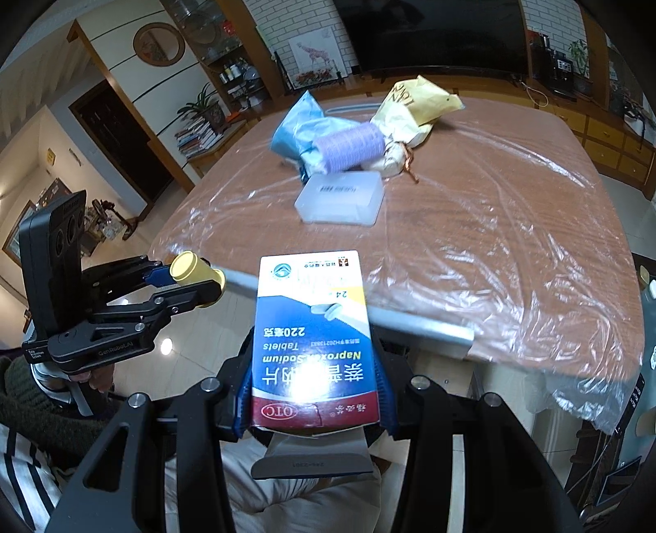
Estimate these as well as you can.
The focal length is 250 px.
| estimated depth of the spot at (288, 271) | 0.106 metres |
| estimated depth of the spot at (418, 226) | 0.202 metres |
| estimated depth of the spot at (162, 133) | 1.413 metres |
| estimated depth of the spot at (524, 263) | 0.147 metres |
